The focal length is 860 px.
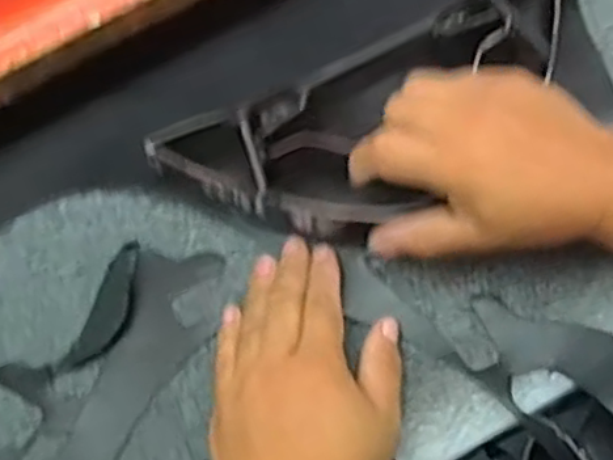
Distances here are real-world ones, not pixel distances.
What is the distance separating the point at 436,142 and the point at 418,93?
34 millimetres

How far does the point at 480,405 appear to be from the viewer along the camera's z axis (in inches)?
17.53

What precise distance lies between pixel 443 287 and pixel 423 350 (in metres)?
0.037

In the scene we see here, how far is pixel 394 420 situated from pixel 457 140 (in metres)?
0.143

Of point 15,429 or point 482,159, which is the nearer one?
point 482,159

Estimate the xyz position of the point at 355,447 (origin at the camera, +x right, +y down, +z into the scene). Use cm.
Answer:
(2.4, 10.5, 41.1)

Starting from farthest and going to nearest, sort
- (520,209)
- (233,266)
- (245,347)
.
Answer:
(233,266)
(245,347)
(520,209)

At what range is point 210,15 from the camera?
1.913 ft

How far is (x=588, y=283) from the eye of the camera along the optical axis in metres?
0.458

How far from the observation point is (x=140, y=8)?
0.490 m

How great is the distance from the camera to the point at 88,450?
47.0 centimetres

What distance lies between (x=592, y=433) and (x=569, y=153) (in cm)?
16.4

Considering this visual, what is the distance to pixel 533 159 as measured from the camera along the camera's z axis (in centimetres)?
39.9

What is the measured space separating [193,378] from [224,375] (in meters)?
0.032

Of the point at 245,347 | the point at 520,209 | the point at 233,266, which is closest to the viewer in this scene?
the point at 520,209

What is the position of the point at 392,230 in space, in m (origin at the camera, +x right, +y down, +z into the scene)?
(0.045, 0.000, 0.441)

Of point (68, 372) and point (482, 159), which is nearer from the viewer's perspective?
point (482, 159)

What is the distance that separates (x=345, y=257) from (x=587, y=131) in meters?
0.150

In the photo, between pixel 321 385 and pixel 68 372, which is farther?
pixel 68 372

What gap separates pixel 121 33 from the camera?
0.496 meters

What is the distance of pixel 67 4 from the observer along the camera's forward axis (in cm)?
48.5

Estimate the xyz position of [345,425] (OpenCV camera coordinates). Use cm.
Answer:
(1.9, 9.5, 41.4)

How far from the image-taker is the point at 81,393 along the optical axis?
0.480 metres
